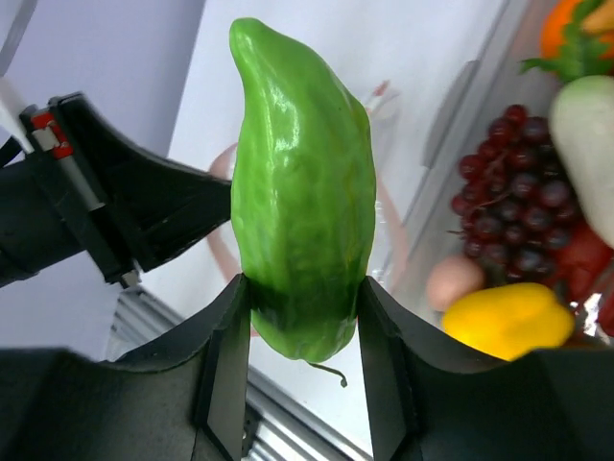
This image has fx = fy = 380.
Input: On a slide of this picture viewed from its reverse side, which way from the white-green vegetable @ (582, 108) is the food @ (303, 181), left or right?
Output: right
Input: If the only one of the white-green vegetable @ (582, 108) and the food @ (303, 181) left unmoved is the one nearest the lens, is the food @ (303, 181) left unmoved?
Output: yes
Input: To decrease the gap between the white-green vegetable @ (582, 108) and the food @ (303, 181) by moving only the white-green vegetable @ (582, 108), do I sweep it right or left in the image?
Output: left
Input: Reading the picture as a north-up map, is the yellow pepper @ (508, 321) further south than the white-green vegetable @ (582, 108)?
Output: yes
